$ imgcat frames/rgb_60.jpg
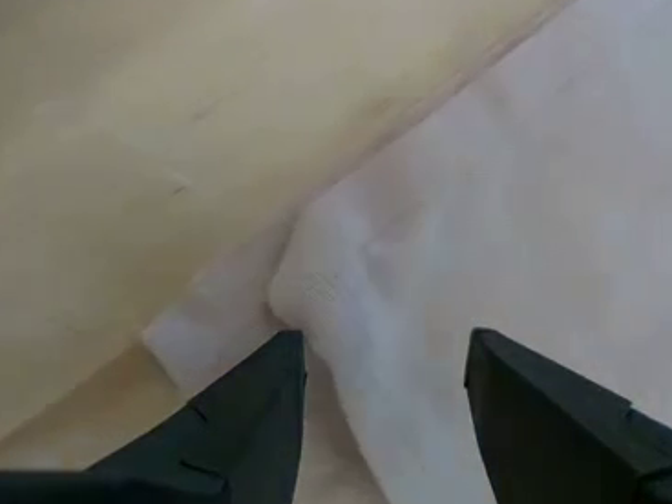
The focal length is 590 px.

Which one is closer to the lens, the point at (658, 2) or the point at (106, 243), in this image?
The point at (106, 243).

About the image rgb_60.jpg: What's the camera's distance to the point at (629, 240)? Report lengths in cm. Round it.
14 centimeters.

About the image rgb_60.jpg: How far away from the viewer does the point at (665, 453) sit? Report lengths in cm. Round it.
6 centimeters.

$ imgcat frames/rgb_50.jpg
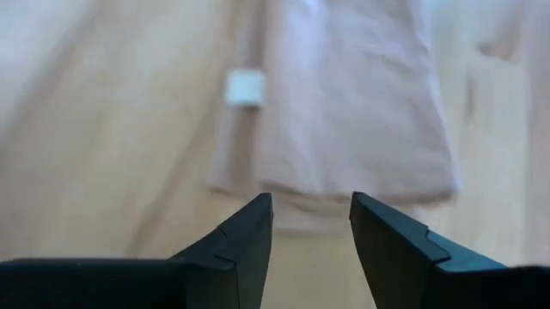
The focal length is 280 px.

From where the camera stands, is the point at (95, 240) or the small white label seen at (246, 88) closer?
The point at (95, 240).

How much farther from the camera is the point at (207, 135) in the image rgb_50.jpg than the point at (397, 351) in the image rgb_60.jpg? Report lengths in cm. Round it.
5 centimeters.

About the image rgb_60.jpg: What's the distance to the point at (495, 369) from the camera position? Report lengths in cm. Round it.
9 centimeters.

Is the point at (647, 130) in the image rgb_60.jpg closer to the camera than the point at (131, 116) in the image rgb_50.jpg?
Yes.

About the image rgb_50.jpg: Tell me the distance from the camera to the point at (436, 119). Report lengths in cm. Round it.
19 centimeters.

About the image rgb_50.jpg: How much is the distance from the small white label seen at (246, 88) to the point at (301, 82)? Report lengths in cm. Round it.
4 centimeters.

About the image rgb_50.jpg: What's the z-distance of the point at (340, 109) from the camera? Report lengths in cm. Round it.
19 centimeters.

